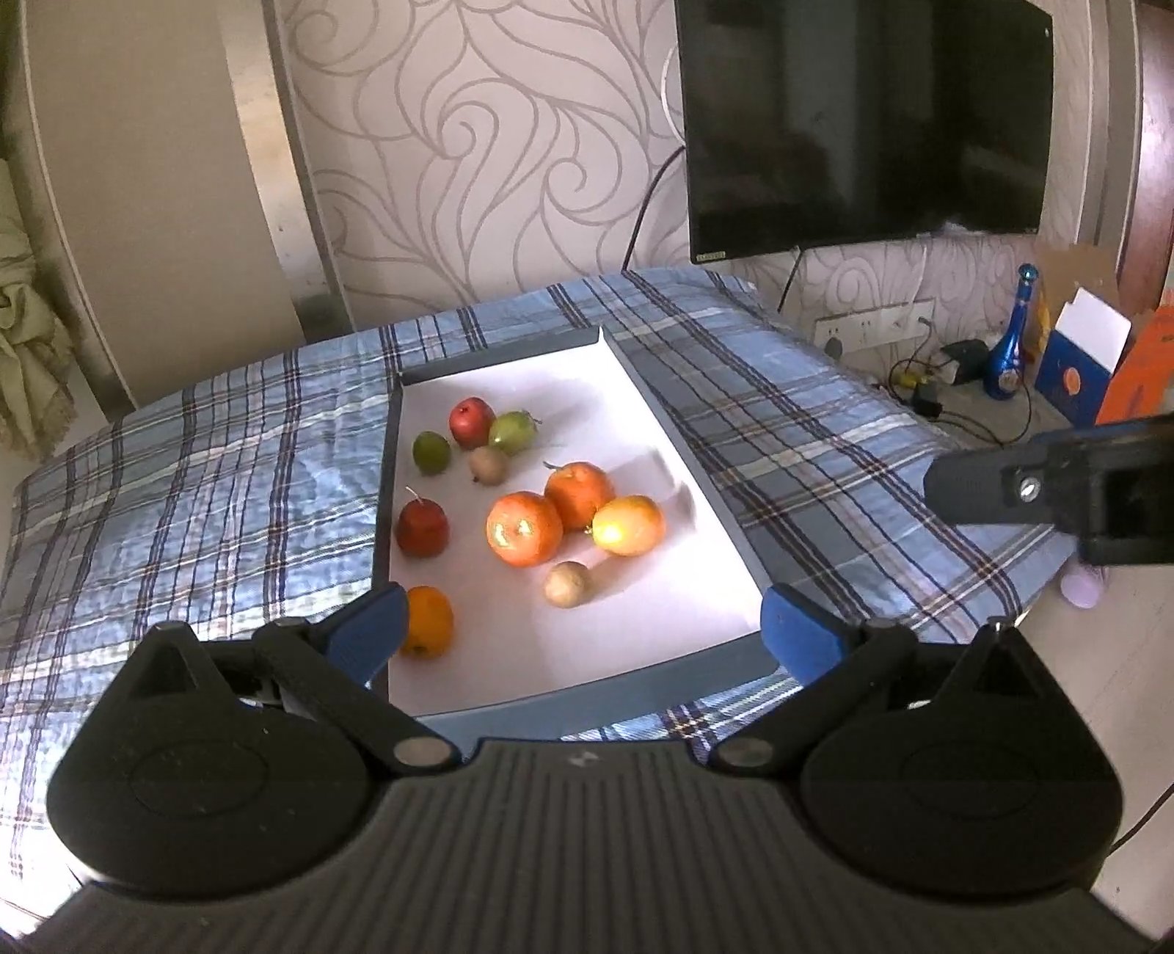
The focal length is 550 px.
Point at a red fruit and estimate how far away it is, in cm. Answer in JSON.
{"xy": [470, 422], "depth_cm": 37.3}
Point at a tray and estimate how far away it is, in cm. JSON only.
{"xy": [666, 634], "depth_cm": 25.1}
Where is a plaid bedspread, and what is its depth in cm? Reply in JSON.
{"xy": [221, 508], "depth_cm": 37.4}
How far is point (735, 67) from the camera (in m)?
0.527
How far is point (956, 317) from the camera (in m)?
1.012
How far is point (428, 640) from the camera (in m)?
0.243
